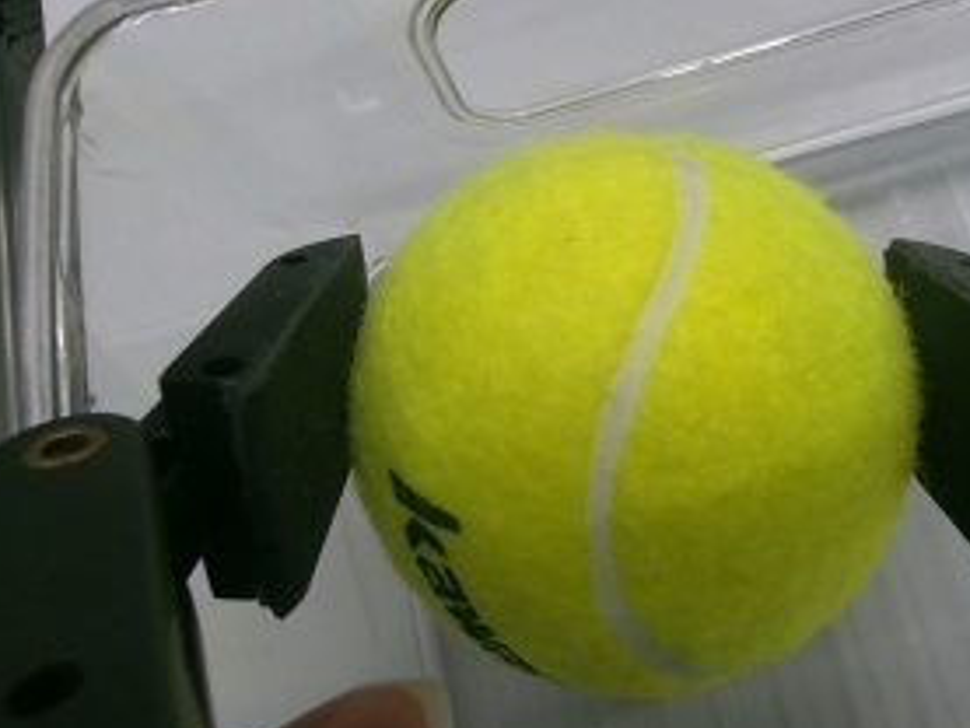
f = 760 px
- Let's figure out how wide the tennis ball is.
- 6.5cm
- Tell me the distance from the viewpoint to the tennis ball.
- 7.1cm
